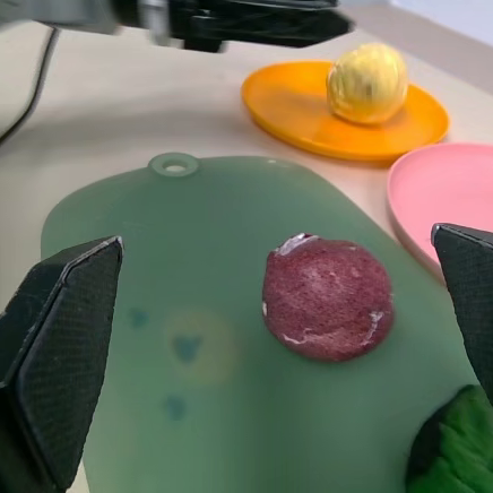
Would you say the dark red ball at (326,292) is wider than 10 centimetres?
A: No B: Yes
A
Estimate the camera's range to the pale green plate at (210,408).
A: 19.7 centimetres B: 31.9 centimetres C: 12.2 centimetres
A
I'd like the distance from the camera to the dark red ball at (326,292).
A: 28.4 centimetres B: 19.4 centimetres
B
